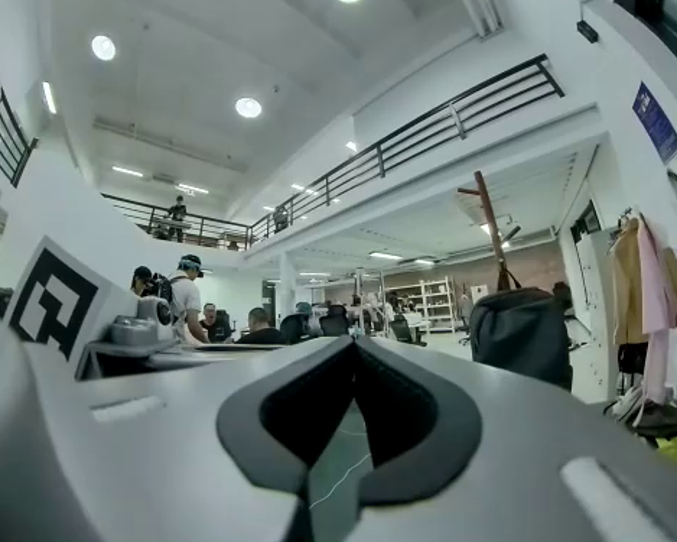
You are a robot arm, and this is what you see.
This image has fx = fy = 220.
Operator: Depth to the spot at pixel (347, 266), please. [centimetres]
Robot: 591.8 centimetres
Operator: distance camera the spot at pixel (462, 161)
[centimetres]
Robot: 198.6 centimetres
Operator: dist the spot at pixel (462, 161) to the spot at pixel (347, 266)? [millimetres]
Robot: 4239 millimetres
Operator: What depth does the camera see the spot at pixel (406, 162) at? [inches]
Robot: 109.5 inches
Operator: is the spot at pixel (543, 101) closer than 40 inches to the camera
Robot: no
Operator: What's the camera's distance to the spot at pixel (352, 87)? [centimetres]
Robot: 350.2 centimetres
